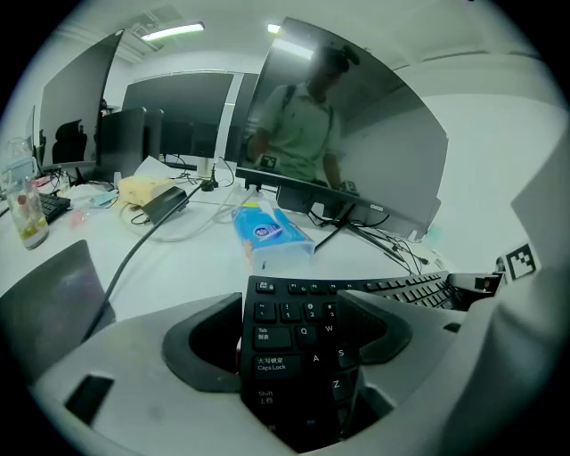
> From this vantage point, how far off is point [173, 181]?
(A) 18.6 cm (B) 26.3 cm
(B) 26.3 cm
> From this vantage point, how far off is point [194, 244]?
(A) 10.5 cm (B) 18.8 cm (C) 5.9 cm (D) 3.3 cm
(B) 18.8 cm
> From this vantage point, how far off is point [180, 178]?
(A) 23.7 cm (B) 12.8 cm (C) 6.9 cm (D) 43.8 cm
(D) 43.8 cm
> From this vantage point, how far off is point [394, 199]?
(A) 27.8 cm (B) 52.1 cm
(A) 27.8 cm
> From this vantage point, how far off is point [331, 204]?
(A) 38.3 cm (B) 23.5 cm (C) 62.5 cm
(A) 38.3 cm
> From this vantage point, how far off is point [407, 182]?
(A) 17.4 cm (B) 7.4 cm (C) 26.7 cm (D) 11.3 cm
(C) 26.7 cm
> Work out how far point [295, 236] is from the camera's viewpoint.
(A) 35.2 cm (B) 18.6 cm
(B) 18.6 cm
